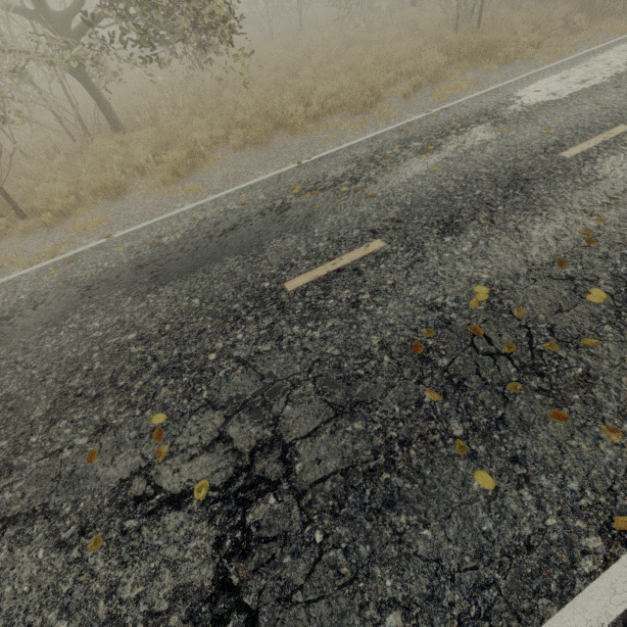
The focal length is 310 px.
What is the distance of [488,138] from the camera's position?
5910 millimetres

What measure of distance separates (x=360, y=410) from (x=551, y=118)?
6.99m

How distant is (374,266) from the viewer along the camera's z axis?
4.05 m

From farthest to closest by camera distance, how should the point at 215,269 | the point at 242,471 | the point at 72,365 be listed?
the point at 215,269 → the point at 72,365 → the point at 242,471

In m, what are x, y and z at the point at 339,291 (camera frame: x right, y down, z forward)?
(0.32, -0.27, 3.87)

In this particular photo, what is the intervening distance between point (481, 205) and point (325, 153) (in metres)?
3.85

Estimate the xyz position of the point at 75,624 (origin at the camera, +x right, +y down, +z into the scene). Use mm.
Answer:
(-1662, 2176, 2193)

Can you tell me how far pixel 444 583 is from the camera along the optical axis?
205cm

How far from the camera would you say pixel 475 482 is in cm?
238

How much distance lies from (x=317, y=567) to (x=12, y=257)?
8.10 meters

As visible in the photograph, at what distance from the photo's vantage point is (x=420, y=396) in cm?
286

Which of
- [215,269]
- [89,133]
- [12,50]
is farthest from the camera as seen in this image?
[89,133]

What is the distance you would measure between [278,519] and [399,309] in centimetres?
234

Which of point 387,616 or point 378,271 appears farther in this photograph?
point 378,271

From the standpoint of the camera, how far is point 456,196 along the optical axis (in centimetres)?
480

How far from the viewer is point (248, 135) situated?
28.3ft

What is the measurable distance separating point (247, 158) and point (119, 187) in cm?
328

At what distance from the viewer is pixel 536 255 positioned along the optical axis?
3.73 meters

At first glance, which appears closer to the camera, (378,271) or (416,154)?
(378,271)

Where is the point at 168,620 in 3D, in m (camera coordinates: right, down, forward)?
(-0.98, 2.09, 2.13)

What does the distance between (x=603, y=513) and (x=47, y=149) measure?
1472 centimetres

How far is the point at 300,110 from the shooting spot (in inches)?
332
